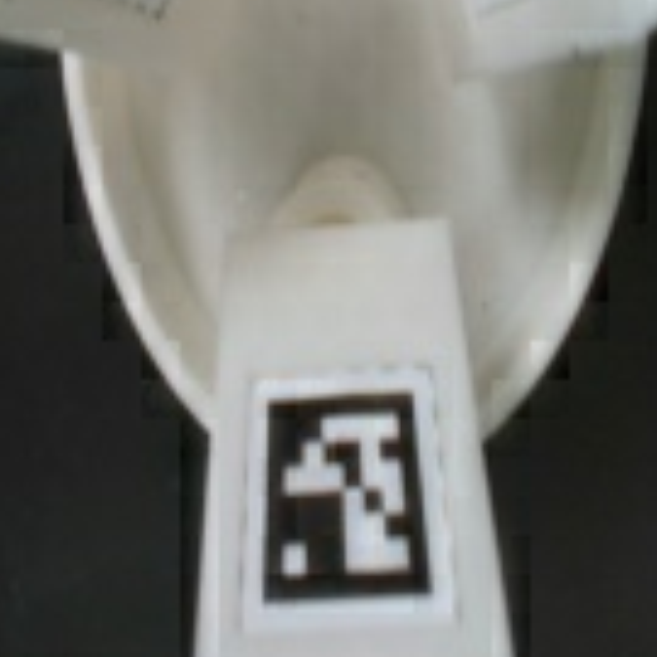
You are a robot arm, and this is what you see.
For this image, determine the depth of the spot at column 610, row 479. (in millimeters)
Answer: I'd estimate 168mm.
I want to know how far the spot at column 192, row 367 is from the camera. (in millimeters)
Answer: Approximately 128mm.
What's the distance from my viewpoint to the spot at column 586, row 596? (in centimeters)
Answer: Estimated at 17.2cm.
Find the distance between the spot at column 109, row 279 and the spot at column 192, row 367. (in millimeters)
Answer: Best guess: 56mm.
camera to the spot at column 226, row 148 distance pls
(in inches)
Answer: Somewhere near 5.4in.
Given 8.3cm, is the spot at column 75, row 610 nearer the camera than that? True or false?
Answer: false
